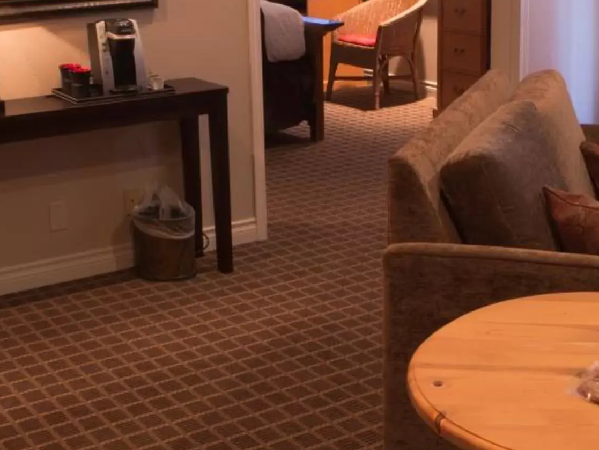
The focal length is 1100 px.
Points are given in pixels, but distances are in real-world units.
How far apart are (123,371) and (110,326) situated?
1.38 ft

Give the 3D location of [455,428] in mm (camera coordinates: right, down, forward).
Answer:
(254, 330, 1806)

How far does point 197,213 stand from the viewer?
15.1ft

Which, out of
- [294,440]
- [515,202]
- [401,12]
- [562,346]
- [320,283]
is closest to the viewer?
[562,346]

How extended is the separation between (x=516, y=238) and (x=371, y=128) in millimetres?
4679

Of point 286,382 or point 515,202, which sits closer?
point 515,202

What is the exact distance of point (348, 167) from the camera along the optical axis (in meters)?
6.25

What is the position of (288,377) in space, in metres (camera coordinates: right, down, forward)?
(-0.04, 0.49, 3.60)

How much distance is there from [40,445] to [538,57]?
12.1 feet

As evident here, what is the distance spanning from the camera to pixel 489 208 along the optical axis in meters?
2.62

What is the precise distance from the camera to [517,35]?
576 cm

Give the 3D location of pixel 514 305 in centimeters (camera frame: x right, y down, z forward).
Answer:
(45, 17, 230)

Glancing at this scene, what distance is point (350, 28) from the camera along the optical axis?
27.2ft

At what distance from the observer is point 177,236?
4.46 m

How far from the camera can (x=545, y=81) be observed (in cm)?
376

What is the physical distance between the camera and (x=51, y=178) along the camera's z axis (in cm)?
444

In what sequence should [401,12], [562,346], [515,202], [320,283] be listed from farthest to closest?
[401,12] > [320,283] > [515,202] > [562,346]

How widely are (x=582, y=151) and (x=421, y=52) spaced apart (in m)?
4.98

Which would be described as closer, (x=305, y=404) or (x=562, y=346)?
(x=562, y=346)

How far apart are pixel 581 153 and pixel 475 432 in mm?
1840

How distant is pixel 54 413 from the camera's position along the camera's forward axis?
3427 millimetres

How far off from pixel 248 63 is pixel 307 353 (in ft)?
5.14
